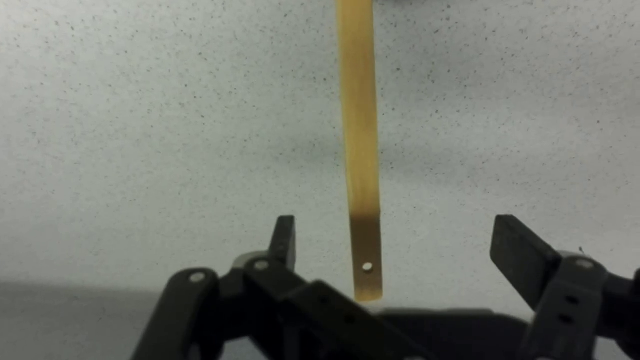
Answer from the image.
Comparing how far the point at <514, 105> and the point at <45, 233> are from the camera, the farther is the point at <45, 233>.
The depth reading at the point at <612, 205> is 15 inches.
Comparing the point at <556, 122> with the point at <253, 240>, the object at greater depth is the point at <253, 240>.
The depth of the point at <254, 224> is 15 inches.
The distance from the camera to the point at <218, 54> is 11 inches.
